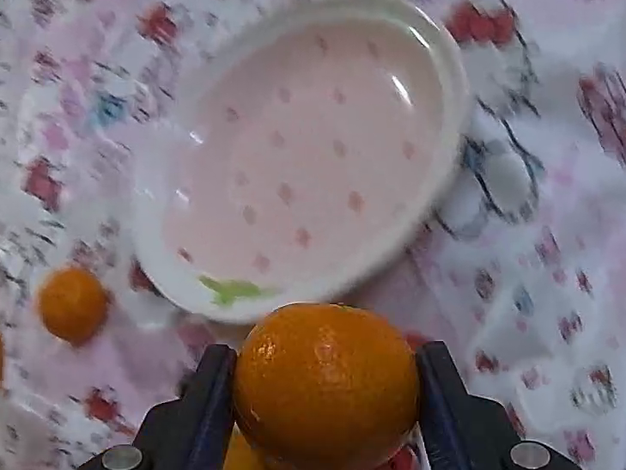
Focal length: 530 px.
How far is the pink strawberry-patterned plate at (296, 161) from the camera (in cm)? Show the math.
Physical span: about 19.5 cm
Edges: (147, 272), (456, 45)
Span in the image = sqrt((456 - 147)^2 + (272 - 45)^2) = 383 px
Distance = focal length * physical span / span in the image = 530 * 19.5 / 383 = 27.0 cm
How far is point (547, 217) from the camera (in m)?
0.200
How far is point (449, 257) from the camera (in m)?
0.217
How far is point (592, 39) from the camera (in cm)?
21.6
